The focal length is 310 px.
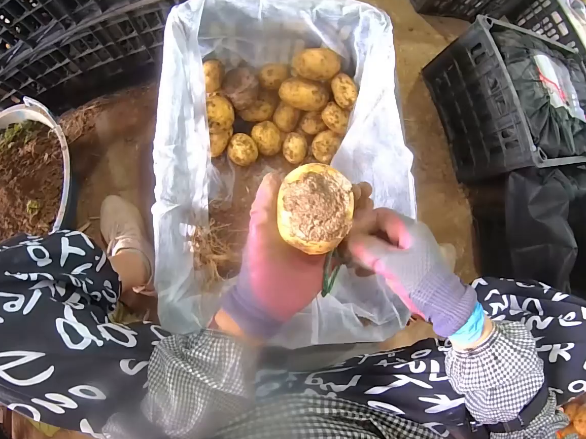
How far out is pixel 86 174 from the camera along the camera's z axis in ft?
2.130

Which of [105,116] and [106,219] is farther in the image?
[105,116]

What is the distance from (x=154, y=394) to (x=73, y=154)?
68.4 cm

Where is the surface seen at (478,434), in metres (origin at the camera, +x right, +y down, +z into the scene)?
(0.213, 0.228, 0.240)

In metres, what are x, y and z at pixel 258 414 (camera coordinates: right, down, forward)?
(-0.037, 0.218, 0.302)

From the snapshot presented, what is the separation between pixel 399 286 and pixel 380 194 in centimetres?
21.0

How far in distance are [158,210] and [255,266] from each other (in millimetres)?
184

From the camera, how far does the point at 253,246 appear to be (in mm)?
265

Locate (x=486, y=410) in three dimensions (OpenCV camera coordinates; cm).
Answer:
(19.5, 17.8, 22.0)

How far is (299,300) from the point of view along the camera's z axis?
0.936 ft

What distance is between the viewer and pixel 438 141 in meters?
0.731

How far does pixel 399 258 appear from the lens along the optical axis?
26.2 cm

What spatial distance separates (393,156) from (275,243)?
0.241 metres

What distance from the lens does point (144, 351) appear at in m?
0.286

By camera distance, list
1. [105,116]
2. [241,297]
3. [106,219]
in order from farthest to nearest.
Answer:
[105,116], [106,219], [241,297]

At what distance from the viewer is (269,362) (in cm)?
46.1

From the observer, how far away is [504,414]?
20.5 cm

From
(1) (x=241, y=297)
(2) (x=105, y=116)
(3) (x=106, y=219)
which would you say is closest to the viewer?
(1) (x=241, y=297)

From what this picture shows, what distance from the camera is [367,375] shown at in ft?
1.155

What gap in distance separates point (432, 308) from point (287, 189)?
0.158 metres

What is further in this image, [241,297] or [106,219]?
[106,219]

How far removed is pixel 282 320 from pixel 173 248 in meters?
0.181
